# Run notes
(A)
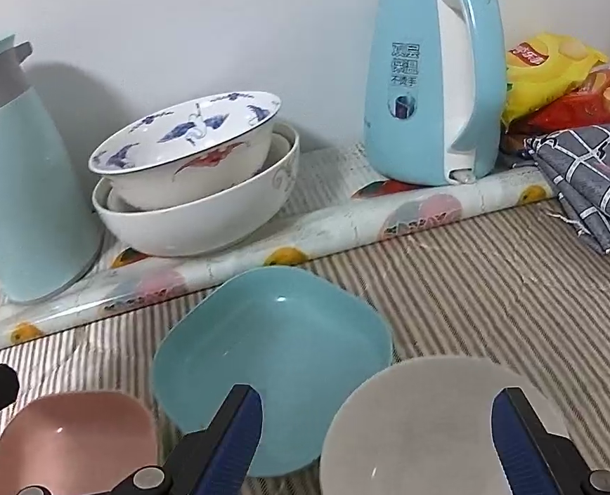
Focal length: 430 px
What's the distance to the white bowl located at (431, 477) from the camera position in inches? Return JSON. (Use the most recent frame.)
{"value_in": 8.0}
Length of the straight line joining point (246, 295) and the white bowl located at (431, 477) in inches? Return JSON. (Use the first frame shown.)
{"value_in": 7.2}
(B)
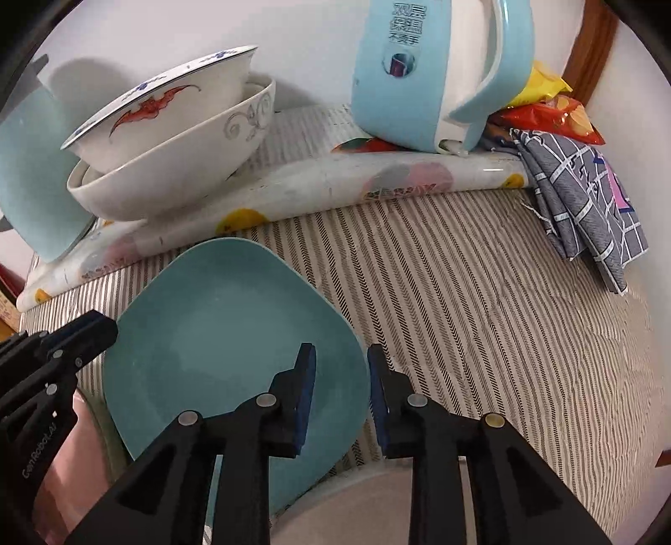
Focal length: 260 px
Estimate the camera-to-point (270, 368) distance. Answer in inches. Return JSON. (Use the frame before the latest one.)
{"value_in": 11.1}
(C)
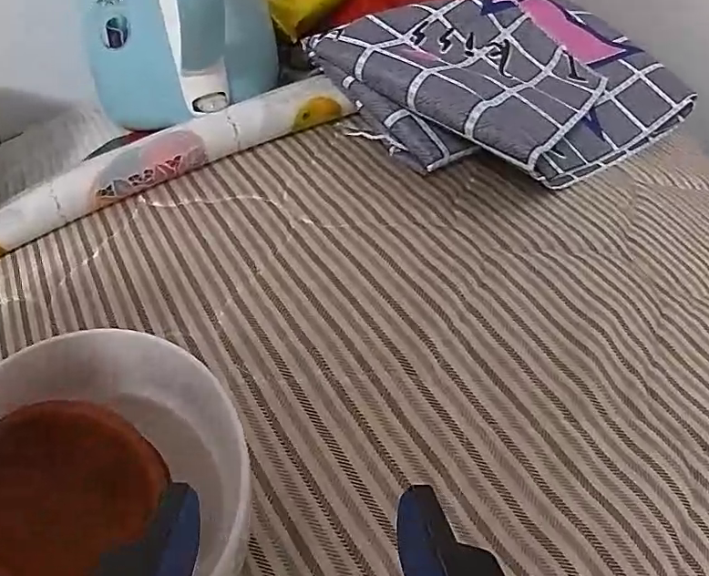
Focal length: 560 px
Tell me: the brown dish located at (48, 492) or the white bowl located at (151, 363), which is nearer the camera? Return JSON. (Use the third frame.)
{"value": "brown dish"}
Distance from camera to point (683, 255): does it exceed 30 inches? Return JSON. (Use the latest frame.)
{"value": false}
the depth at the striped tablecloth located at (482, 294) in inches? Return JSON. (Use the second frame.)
{"value_in": 6.4}
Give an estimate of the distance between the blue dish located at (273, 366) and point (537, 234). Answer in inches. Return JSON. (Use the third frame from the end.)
{"value_in": 10.4}
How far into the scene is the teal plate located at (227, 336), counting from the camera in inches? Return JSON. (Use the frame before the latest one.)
{"value_in": 5.6}
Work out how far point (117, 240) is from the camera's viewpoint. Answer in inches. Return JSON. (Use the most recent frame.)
{"value_in": 12.2}
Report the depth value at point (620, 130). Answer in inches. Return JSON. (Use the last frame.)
{"value_in": 15.0}
